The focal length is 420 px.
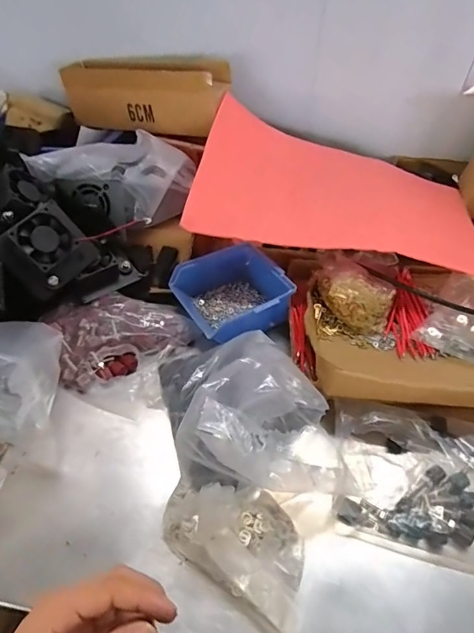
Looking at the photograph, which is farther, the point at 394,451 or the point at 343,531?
the point at 394,451

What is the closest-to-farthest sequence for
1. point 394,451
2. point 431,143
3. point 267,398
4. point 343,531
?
point 267,398 → point 343,531 → point 394,451 → point 431,143

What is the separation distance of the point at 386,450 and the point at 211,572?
223 mm

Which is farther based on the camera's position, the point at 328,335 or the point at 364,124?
the point at 364,124

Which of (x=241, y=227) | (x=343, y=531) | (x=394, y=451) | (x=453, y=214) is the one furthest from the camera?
(x=453, y=214)

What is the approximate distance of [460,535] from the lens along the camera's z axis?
0.387m

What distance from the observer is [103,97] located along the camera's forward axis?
28.36 inches

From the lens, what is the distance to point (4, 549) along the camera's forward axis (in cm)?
39.4

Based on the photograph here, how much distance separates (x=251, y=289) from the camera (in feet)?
2.062

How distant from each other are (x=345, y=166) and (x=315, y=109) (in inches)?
6.62

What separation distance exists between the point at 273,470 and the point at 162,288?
340 mm

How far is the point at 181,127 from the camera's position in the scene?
71.9 centimetres

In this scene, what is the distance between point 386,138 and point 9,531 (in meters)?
0.835

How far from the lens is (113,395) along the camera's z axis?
0.492 metres

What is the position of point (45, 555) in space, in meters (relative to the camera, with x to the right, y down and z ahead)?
(-0.181, 0.225, 0.391)

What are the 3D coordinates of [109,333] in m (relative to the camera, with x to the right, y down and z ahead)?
(-0.165, 0.022, 0.536)

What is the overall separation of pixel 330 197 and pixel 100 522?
511 mm

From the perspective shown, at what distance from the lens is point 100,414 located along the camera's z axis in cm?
48.1

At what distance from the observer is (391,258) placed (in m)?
0.594

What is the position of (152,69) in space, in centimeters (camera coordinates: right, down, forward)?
(-13.7, -40.3, 67.8)

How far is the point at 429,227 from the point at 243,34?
7.199 feet

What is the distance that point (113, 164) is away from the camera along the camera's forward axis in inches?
23.71

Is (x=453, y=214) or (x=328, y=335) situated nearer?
(x=328, y=335)
